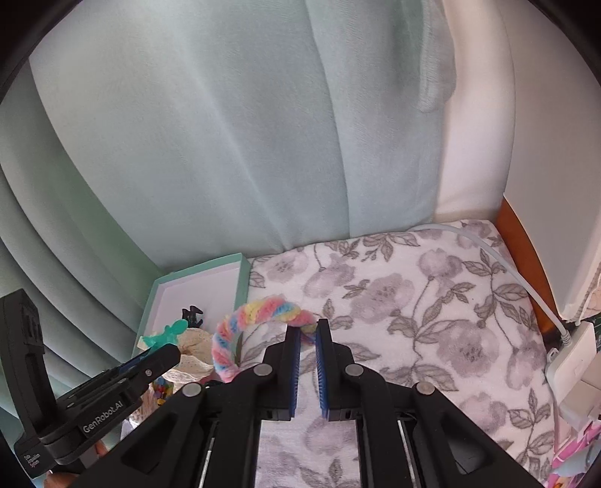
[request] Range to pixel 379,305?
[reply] Approx. 264 mm
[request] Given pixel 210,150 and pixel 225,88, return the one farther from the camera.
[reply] Pixel 210,150
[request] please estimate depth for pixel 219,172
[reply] Approx. 247 mm
